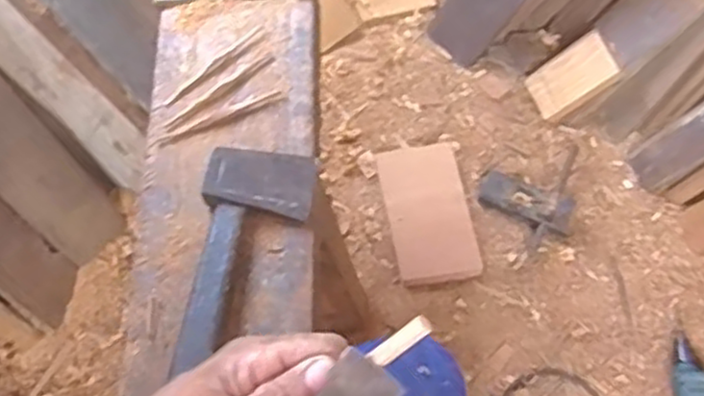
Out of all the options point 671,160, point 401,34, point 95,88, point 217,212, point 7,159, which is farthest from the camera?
point 401,34

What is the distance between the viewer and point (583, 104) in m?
1.428

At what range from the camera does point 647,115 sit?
142.5cm

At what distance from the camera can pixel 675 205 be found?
137.6 cm

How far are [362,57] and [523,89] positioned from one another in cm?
33.5

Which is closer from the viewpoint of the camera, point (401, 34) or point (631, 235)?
point (631, 235)

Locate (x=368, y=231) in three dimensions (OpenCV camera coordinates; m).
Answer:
(0.032, 0.062, 1.381)

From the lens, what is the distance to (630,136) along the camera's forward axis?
1.443 metres

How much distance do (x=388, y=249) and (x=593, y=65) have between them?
0.523m

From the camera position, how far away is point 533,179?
56.23 inches

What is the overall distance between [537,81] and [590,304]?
45.0 cm

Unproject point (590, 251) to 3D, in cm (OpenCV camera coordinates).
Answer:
(44.5, 9.9, 136.9)

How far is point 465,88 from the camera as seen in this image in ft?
4.904

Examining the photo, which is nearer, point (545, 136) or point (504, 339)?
point (504, 339)

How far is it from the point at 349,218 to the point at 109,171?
44.0 cm

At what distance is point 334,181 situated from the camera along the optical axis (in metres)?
1.421

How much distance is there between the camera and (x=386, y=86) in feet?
4.887

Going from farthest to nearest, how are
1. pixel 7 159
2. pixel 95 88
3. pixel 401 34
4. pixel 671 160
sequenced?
pixel 401 34 > pixel 671 160 > pixel 95 88 > pixel 7 159

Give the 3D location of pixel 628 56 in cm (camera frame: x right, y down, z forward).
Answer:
(52.1, -26.7, 138.5)

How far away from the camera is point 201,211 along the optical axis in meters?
0.766

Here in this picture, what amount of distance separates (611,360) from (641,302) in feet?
0.401

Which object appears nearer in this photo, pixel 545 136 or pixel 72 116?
pixel 72 116

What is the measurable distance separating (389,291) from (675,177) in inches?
22.36
